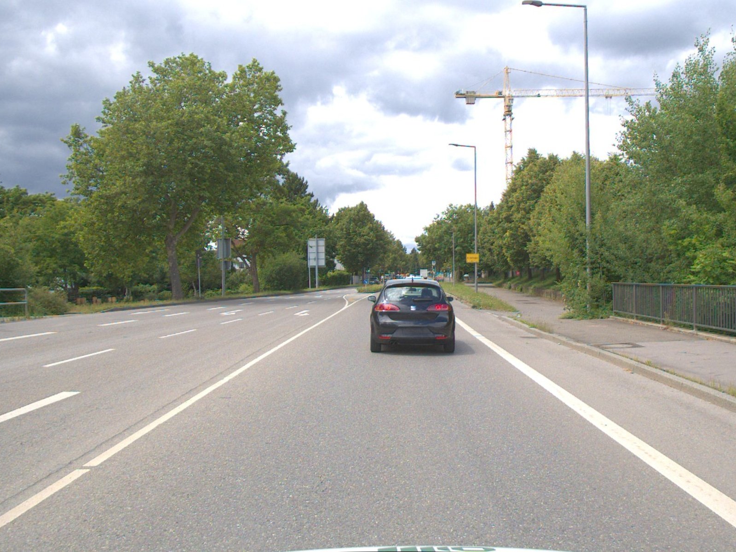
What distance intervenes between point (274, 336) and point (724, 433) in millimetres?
14038

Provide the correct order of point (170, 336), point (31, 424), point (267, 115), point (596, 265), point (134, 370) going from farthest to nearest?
point (267, 115), point (596, 265), point (170, 336), point (134, 370), point (31, 424)

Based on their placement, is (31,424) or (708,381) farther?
(708,381)

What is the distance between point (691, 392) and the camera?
31.4 feet

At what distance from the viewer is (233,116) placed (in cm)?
4406

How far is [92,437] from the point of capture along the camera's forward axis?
7291 mm

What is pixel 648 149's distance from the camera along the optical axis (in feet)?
77.1

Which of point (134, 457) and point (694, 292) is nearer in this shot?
point (134, 457)

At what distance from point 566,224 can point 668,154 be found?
399cm

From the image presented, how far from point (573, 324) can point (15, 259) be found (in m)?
23.0

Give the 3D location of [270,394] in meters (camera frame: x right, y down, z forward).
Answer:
(-1.27, 1.49, 9.81)

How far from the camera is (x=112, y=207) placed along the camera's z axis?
43.1m

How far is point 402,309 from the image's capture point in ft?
46.4

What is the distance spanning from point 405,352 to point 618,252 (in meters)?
10.1

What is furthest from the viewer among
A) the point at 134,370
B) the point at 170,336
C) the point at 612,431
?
the point at 170,336

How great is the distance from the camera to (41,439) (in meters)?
7.23

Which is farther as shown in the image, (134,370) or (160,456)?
(134,370)

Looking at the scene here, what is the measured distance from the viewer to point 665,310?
18.6m

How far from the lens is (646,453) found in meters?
6.44

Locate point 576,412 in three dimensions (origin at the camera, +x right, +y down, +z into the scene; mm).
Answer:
(2368, 1482, 8361)

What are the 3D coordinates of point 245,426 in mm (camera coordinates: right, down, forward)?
(-1281, 1494, 7831)

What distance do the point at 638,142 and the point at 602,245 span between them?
4207mm

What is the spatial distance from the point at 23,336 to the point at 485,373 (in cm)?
1357
